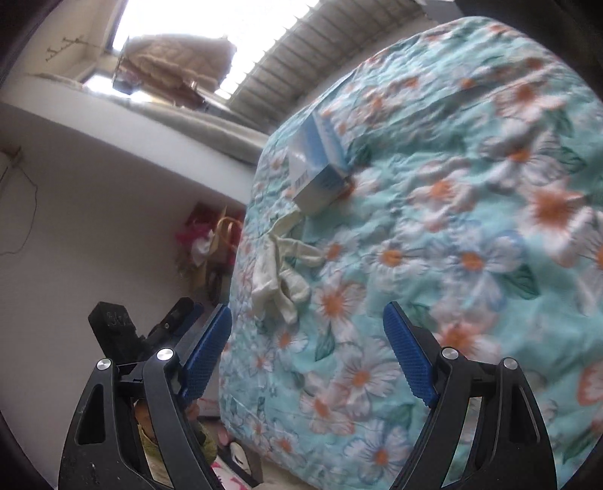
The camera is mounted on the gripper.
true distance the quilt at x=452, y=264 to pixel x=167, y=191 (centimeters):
136.7
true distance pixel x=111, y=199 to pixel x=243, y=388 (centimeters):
144.7
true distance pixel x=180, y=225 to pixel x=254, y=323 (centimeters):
130.7
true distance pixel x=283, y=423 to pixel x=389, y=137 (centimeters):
29.1
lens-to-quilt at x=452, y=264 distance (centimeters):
11.7
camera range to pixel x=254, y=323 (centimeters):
27.0
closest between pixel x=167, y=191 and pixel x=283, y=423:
pixel x=283, y=423
